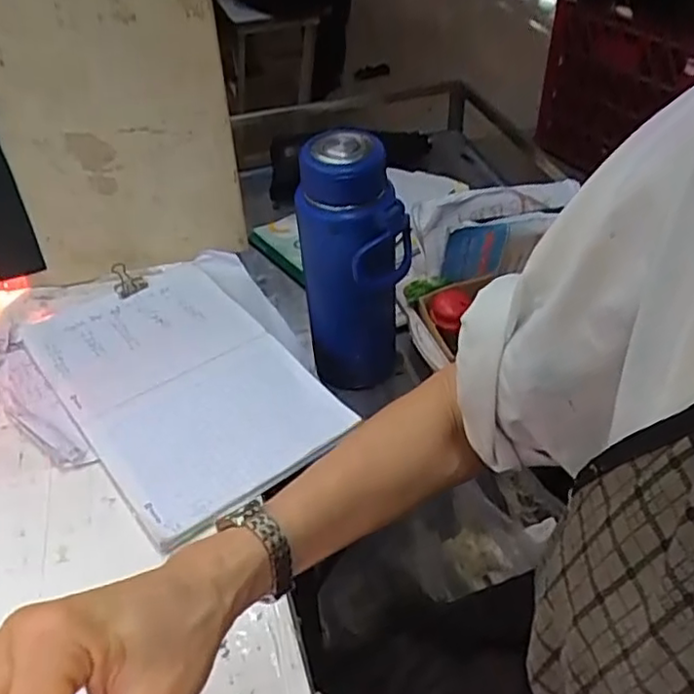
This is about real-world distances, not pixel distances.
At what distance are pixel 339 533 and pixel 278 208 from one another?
2.610 feet

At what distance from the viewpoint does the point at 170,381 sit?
0.634 metres

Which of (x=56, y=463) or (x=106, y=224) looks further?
(x=106, y=224)

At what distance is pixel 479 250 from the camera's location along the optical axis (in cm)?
74.0

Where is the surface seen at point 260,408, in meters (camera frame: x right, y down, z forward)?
(-0.082, 0.059, 0.622)

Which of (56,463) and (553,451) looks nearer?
(553,451)

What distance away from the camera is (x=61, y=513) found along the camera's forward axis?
0.534 meters

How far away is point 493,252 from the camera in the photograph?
2.449ft

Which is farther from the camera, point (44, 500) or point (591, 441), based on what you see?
point (44, 500)

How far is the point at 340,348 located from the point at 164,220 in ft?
0.793

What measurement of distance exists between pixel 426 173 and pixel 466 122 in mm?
132

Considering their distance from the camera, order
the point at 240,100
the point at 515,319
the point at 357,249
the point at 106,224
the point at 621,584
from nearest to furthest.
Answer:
1. the point at 621,584
2. the point at 515,319
3. the point at 357,249
4. the point at 106,224
5. the point at 240,100

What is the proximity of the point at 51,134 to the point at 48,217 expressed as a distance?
0.085 meters

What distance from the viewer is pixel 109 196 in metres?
0.693

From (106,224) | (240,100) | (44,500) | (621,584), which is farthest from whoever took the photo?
(240,100)

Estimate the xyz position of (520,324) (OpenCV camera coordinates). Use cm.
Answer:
(9.5, -1.3, 36.1)

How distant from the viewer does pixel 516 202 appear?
2.630 feet

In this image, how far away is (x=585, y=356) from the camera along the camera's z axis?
320 mm

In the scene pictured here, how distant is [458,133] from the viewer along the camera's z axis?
1.189m

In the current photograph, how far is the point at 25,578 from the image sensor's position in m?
0.501

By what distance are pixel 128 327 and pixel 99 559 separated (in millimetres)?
266

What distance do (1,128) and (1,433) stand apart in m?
0.288

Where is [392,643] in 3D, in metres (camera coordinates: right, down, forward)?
(0.037, 0.240, 0.533)
